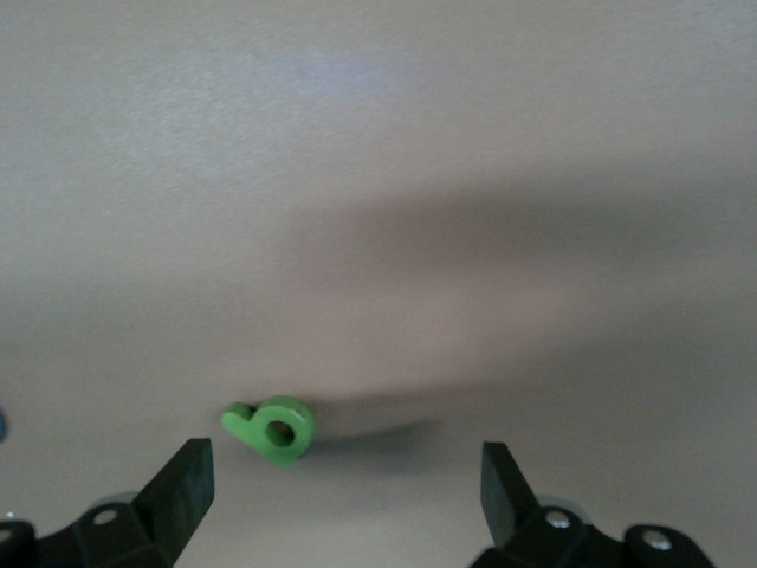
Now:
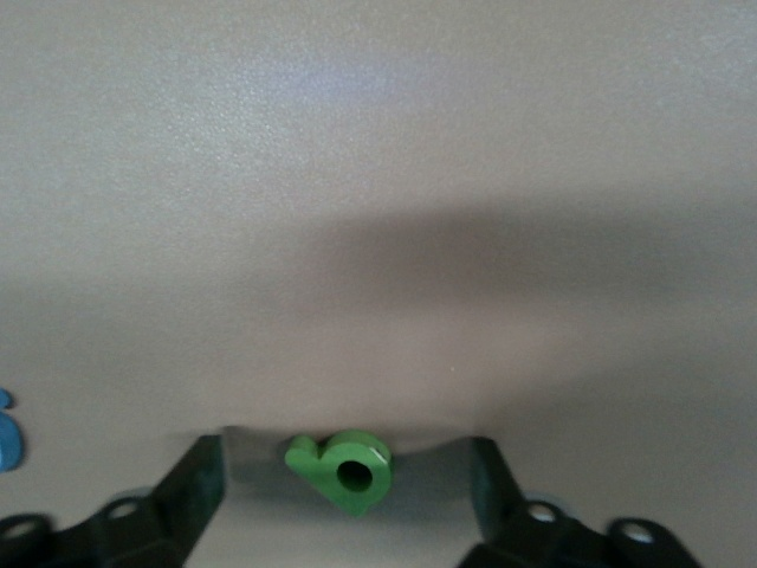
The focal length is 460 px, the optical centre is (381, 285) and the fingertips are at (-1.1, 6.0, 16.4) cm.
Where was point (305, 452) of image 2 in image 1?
[237, 415]
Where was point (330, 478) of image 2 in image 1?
[259, 436]
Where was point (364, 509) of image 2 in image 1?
[292, 461]
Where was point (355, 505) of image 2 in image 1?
[282, 458]
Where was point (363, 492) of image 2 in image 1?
[288, 447]
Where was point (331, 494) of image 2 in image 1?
[261, 448]
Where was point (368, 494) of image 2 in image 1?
[292, 448]
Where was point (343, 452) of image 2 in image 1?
[268, 414]
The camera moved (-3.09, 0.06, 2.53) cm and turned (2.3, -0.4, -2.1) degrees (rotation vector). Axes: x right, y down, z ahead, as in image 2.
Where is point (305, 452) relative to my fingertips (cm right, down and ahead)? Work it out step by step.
Same point in image 1: (237, 415)
Lens distortion: small
Without the rotation = (237, 415) rotated by (-2.3, 0.4, 2.1) degrees = (234, 429)
Disparity in x = 234 - 305 = -71 px
Pixels from centre = 234 - 381 = -147 px
Depth = (focal length × move right - pixels from centre × move ahead) / disparity = (460 × (-3.09) - (-147) × 2.53) / (-71) = (-1421.4 - (-371.91)) / (-71) = -1049.49 / (-71) = 14.8 cm
Right of the camera = (x - centre x) × depth / focal length = (305 - 381) × 14.8 / 460 = -2.4 cm
Down from the camera = (y - centre y) × depth / focal length = (452 - 285) × 14.8 / 460 = 5.4 cm
Offset = (right, down, depth) - fingertips = (-2.4, 5.4, 14.8) - (-1.1, 6.0, 16.4) = (-1.3, -0.6, -1.6) cm
Is that point where the fingertips would close? yes
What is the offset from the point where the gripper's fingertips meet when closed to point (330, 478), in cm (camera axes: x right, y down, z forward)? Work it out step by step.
Same point in image 1: (259, 436)
Lens distortion: small
Without the rotation = (259, 436) rotated by (-2.3, 0.4, 2.1) degrees = (255, 452)
Disparity in x = 255 - 330 = -75 px
Pixels from centre = 255 - 381 = -126 px
Depth = (focal length × move right - pixels from centre × move ahead) / disparity = (460 × (-3.09) - (-126) × 2.53) / (-75) = (-1421.4 - (-318.78)) / (-75) = -1102.62 / (-75) = 14.7 cm
Right of the camera = (x - centre x) × depth / focal length = (330 - 381) × 14.7 / 460 = -1.6 cm
Down from the camera = (y - centre y) × depth / focal length = (478 - 285) × 14.7 / 460 = 6.2 cm
Offset = (right, down, depth) - fingertips = (-1.6, 6.2, 14.7) - (-1.1, 6.0, 16.4) = (-0.5, 0.2, -1.7) cm
Is that point where the fingertips would close? yes
